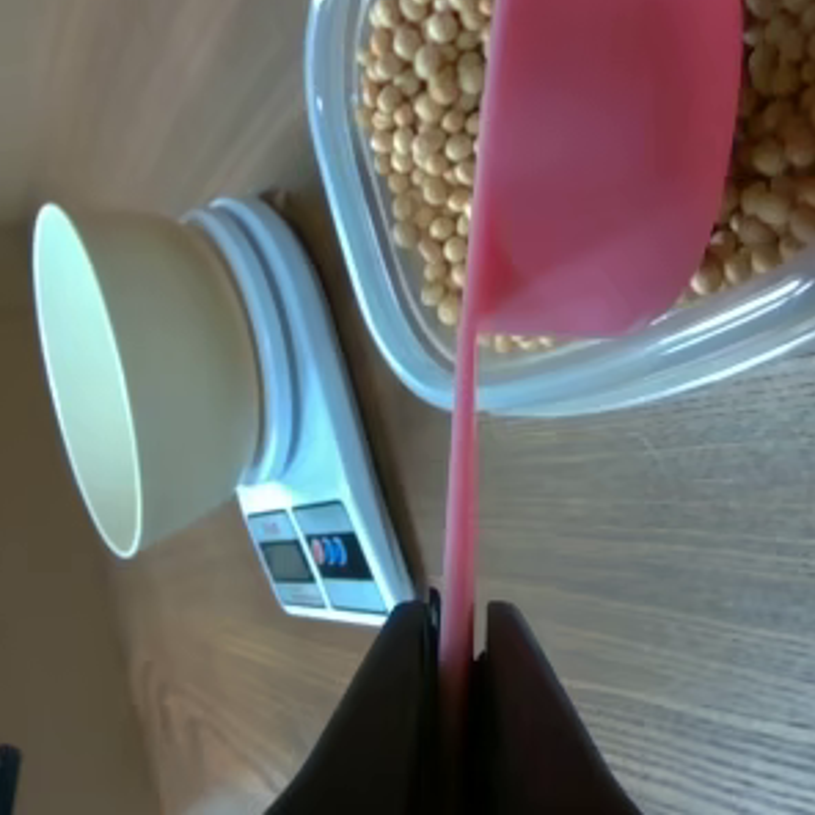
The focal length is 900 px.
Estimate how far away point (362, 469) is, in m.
0.391
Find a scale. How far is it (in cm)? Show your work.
Position in the image: (307, 494)
Endpoints: (220, 199), (348, 620)
Span in pixels = √((348 - 220)² + (620 - 199)²) = 440 px
Real span ≈ 21.2 cm
Depth = focal length × real span / span in pixels = 900 × 21.2 / 440 = 43.4 cm
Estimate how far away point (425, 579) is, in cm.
38.5
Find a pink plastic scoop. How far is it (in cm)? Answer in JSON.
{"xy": [618, 28], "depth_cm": 11.3}
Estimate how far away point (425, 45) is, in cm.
20.7
